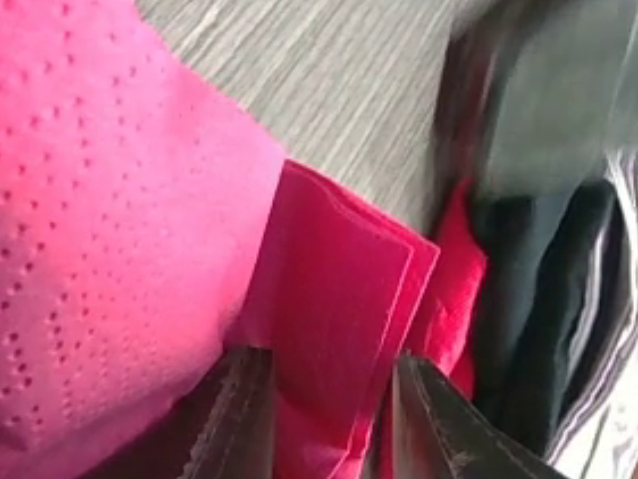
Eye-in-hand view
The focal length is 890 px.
What distance separates the surface at <17, 457> from the camera, in mm? No need to be exact. Leave out the unit. -> 91
What's the range from the camera to the surface at <298, 350>, in mm? No need to be exact. Leave out the unit. -> 143
How far does the camera sit from the surface at <614, 223>, in mm? No need to be exact. Leave out the unit. -> 267
What depth does the camera see the surface at <403, 137> at, in mm? No need to be exact. Leave out the unit. -> 203
Tell me how far into the scene the surface at <250, 430> sits, measured from the camera. I need it in mm. No need to be exact. Leave out the unit. -> 115
